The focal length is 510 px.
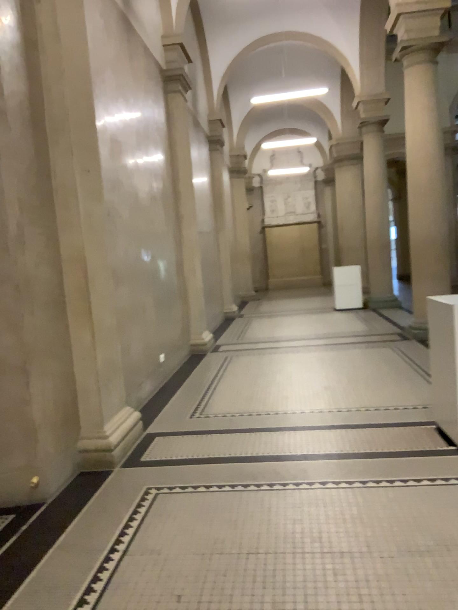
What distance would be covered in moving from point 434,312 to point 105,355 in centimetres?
248

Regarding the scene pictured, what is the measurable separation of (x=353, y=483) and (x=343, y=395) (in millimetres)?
1764

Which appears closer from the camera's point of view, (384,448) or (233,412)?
(384,448)

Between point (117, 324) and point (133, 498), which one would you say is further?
point (117, 324)

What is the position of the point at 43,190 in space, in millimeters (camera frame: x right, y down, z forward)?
(-1253, -755, 3443)

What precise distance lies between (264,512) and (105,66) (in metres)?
3.87

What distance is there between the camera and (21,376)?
3.17m

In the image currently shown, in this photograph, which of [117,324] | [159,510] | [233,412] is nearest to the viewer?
[159,510]

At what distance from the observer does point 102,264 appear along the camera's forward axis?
393cm

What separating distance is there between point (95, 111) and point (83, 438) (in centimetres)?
252

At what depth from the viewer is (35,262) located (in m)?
3.28

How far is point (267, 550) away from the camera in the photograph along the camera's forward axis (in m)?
2.46

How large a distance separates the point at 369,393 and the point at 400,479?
5.71ft

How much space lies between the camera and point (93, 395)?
3.74 m

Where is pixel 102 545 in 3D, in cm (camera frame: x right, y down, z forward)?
(-66, 125, 264)

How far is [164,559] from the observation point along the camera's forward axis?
2467mm

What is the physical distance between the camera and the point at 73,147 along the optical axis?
3750mm

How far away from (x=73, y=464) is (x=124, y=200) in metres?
2.47

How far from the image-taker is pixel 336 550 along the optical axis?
95.2 inches

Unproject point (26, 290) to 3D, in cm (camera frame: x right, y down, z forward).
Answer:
(-126, -8, 317)

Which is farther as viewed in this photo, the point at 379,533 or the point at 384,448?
the point at 384,448

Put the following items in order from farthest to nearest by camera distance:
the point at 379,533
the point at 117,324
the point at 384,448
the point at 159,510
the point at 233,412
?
the point at 233,412, the point at 117,324, the point at 384,448, the point at 159,510, the point at 379,533

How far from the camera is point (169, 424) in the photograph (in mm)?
4516
